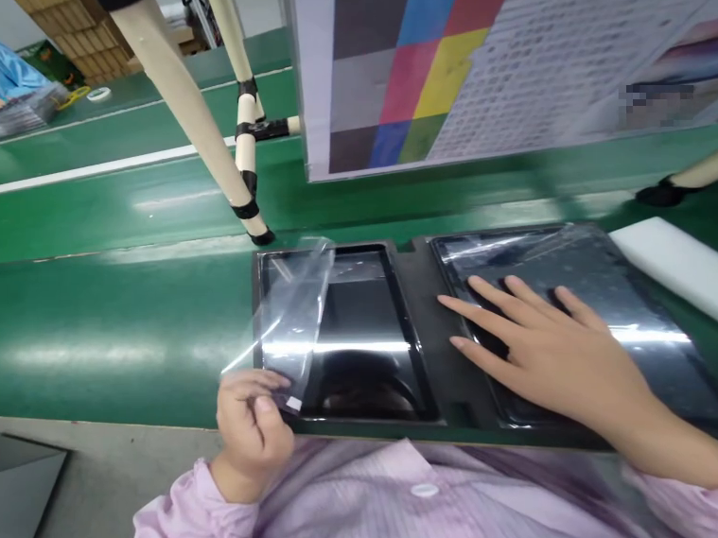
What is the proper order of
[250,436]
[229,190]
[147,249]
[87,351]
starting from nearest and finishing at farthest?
[250,436]
[229,190]
[87,351]
[147,249]

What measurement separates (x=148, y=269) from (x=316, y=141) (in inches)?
14.66

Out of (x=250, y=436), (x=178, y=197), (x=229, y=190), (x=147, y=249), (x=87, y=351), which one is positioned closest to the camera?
(x=250, y=436)

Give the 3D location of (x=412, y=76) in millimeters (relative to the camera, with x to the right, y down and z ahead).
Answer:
(31, -163, 203)

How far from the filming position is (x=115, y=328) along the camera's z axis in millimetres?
362

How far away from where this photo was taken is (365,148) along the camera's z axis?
10.23 inches

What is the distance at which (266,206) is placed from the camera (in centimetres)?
47.3

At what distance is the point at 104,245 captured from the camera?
1.399ft

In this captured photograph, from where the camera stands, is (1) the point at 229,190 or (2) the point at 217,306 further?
(2) the point at 217,306

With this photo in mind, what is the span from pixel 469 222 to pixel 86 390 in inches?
24.31

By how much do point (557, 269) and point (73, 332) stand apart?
0.648 metres

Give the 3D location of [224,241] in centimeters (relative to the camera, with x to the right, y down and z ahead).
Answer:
(-20.8, -5.6, 43.0)

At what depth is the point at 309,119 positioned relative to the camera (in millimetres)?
210

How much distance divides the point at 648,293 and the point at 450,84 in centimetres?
33.7

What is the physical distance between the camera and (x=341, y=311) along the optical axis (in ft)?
5.449

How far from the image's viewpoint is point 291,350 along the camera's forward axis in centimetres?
33.4

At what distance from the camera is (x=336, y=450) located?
363 mm

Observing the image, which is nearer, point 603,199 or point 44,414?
point 44,414

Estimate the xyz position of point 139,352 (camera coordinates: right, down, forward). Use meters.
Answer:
(-0.299, 0.162, 0.348)

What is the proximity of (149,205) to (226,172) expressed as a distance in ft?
1.173

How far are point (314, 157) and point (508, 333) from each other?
0.900 feet

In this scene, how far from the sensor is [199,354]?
0.350m
